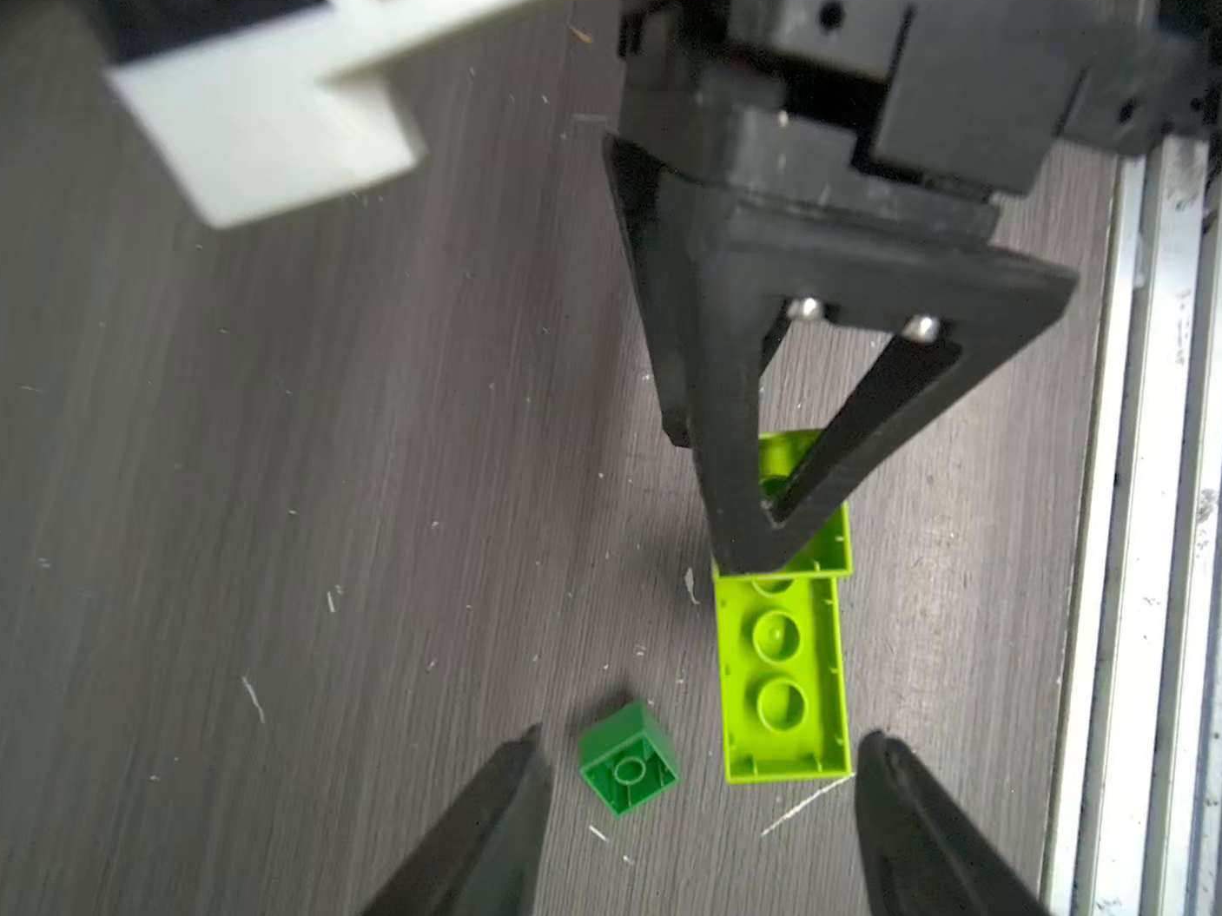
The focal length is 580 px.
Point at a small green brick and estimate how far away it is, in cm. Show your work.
Pixel: (625, 750)
Edges: (589, 783), (666, 735)
Span in pixels = √((666 - 589)² + (783 - 735)²) = 91 px
Real span ≈ 3.7 cm
Distance from the camera = focal length × real span / span in pixels = 580 × 3.7 / 91 = 23.6 cm
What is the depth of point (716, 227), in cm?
7.8
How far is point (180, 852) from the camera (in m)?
0.270
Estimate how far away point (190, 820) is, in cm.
27.1
